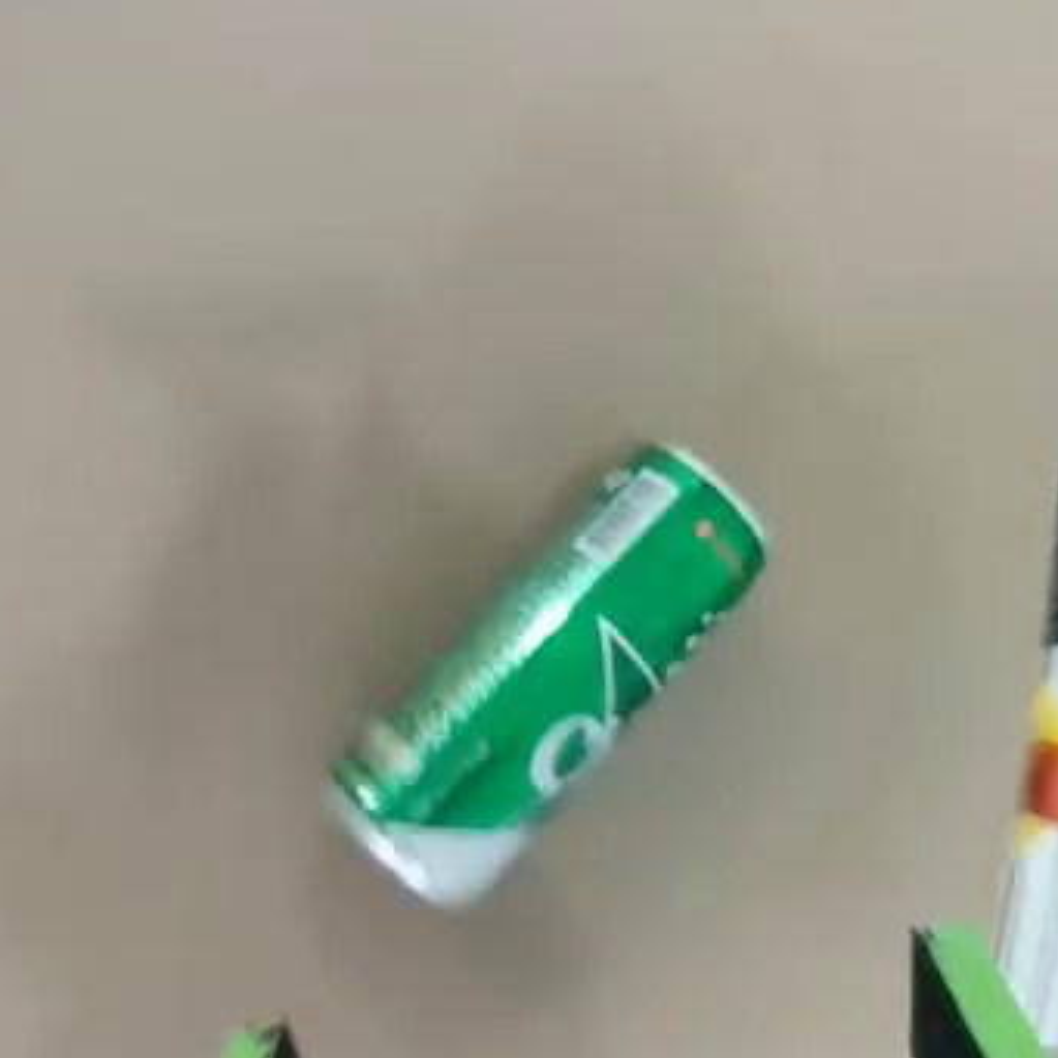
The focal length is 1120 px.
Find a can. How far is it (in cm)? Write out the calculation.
Pixel: (553, 668)
Edge pixels: (380, 862), (722, 481)
Size in the image = √((722 − 380)² + (862 − 481)²) = 512 px
Physical size ≈ 13.5 cm
Depth = focal length × physical size / size in the image = 1120 × 13.5 / 512 = 29.5 cm
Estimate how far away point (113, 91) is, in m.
0.294
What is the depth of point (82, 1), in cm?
28.8
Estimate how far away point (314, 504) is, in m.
0.317
